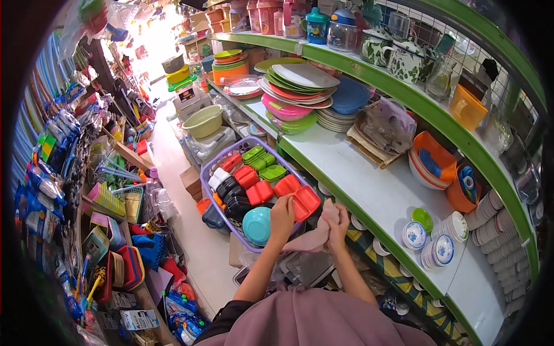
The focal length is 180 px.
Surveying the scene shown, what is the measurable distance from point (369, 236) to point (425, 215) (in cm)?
22.4

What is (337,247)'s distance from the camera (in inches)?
16.68

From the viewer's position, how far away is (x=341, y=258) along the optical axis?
16.27 inches

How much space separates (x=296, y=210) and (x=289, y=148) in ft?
0.89

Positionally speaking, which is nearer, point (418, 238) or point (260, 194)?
point (418, 238)

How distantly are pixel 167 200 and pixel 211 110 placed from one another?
108.1 centimetres

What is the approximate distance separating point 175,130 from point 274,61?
124.6 cm

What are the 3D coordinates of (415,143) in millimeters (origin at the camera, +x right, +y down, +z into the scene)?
(530, -123, 563)

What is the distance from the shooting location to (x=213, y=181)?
2.419ft

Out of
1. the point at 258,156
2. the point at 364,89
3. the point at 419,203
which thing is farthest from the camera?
the point at 258,156

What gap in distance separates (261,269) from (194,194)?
1373mm

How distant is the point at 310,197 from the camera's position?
517 millimetres

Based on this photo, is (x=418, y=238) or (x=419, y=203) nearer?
(x=418, y=238)

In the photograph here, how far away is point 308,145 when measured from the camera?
0.66 m

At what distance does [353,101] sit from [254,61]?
70.7 cm

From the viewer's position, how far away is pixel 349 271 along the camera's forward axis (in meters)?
0.39

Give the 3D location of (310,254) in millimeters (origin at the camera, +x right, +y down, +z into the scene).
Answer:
(120, 360, 732)

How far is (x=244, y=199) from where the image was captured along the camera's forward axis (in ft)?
2.11

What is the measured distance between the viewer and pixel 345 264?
403mm

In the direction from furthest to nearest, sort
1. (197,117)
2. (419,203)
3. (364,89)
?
1. (197,117)
2. (364,89)
3. (419,203)

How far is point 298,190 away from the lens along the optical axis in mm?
511

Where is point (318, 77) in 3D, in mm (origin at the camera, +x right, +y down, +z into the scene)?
(126, -360, 581)
